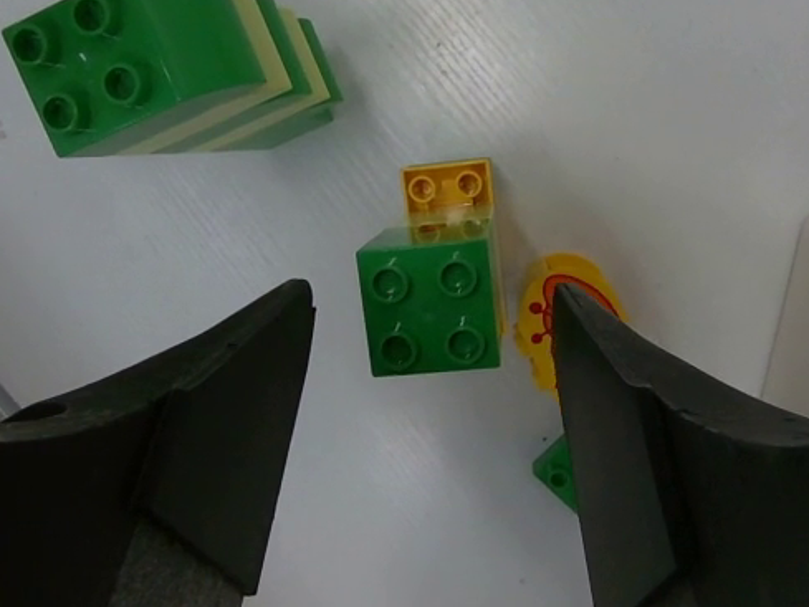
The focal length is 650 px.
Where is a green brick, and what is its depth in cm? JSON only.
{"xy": [427, 275], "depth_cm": 15.1}
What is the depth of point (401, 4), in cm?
26.6
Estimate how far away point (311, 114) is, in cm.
23.7
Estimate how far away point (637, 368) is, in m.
0.093
